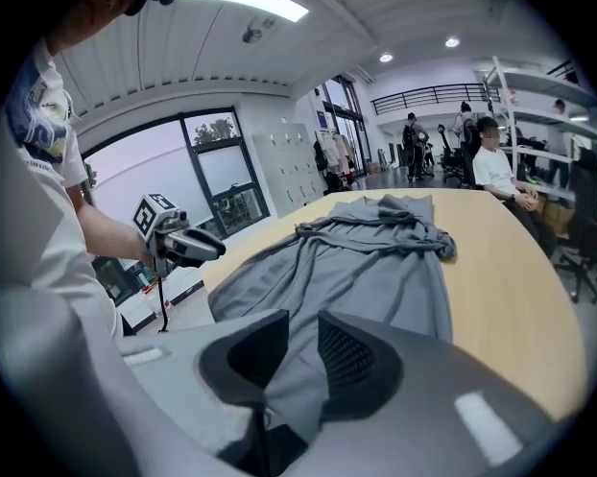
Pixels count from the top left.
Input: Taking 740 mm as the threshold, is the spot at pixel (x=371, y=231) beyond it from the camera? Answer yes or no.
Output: No
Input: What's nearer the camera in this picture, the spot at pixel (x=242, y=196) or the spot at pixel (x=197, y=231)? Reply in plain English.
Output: The spot at pixel (x=197, y=231) is closer.
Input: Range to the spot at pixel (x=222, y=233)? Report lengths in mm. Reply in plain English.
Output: Around 2283 mm.
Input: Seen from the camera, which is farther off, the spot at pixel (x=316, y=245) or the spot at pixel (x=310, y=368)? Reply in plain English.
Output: The spot at pixel (x=316, y=245), by depth.
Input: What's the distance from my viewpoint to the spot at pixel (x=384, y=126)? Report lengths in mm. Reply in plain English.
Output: Depth: 5350 mm.
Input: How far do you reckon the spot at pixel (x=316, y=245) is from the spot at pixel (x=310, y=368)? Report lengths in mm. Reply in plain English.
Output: Close to 284 mm.
